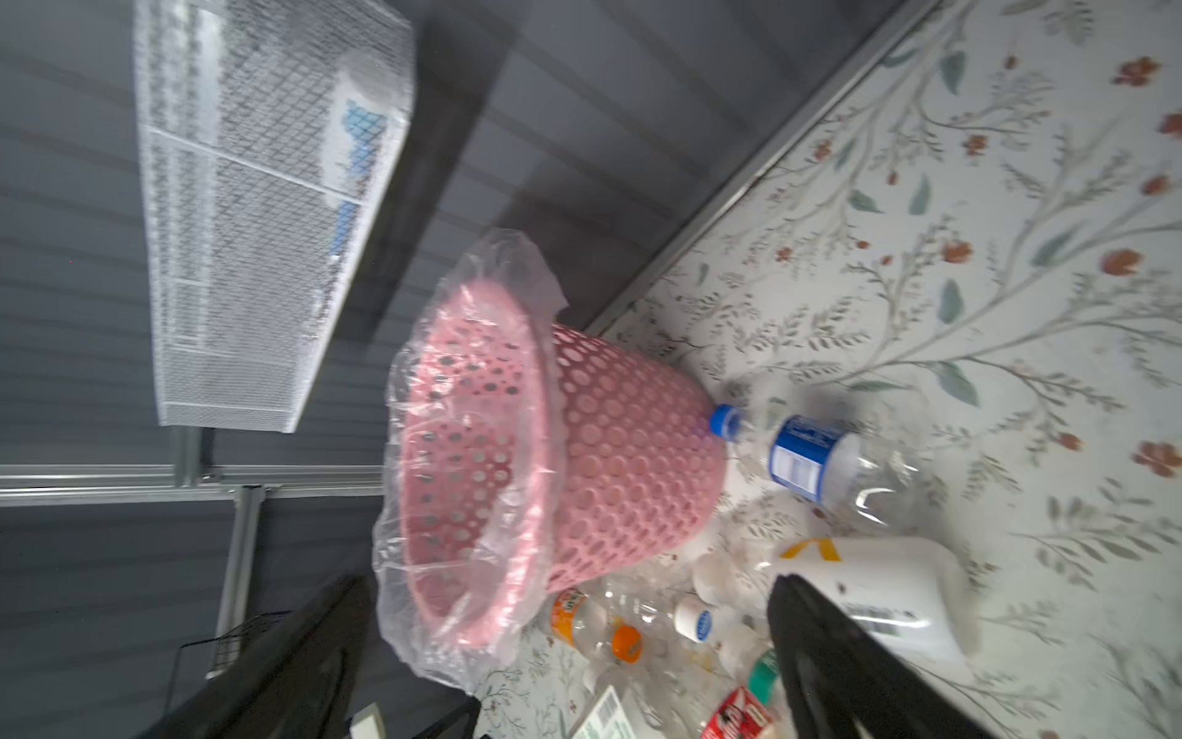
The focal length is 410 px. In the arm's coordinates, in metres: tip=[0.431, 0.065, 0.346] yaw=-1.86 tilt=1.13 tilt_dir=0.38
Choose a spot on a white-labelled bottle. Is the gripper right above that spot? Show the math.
White-labelled bottle: at (896, 581)
Spot straight below the gripper: (924, 538)
Offset right in the picture ≈ -0.013 m
Offset up in the picture ≈ -0.023 m
Picture right, in the arm's axes = (cos(yaw), sin(yaw)) = (cos(-1.86), sin(-1.86)) = (-0.285, -0.958)
Picture up, in the arm's axes = (-sin(yaw), cos(yaw)) = (0.958, -0.285)
Move = offset right × picture right + offset up × picture up = -0.013 × (-0.285, -0.958) + (-0.023) × (0.958, -0.285) = (-0.018, 0.019) m
Target = tip + move = (0.431, 0.065) + (-0.018, 0.019) = (0.413, 0.084) m
Distance to move = √((-0.018)² + 0.019²) = 0.026 m
Lined up (within 0.02 m)? 0.026 ≥ 0.02, so no
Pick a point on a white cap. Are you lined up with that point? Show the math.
White cap: at (711, 565)
Spot straight below the gripper: (924, 538)
Offset right in the picture ≈ -0.184 m
Offset up in the picture ≈ -0.033 m
Picture right, in the arm's axes = (cos(yaw), sin(yaw)) = (cos(-1.86), sin(-1.86)) = (-0.285, -0.958)
Picture up, in the arm's axes = (-sin(yaw), cos(yaw)) = (0.958, -0.285)
Move = offset right × picture right + offset up × picture up = -0.184 × (-0.285, -0.958) + (-0.033) × (0.958, -0.285) = (0.021, 0.186) m
Target = tip + move = (0.431, 0.065) + (0.021, 0.186) = (0.452, 0.251) m
Distance to move = √(0.021² + 0.186²) = 0.187 m
Lined up (within 0.02 m)? 0.187 ≥ 0.02, so no
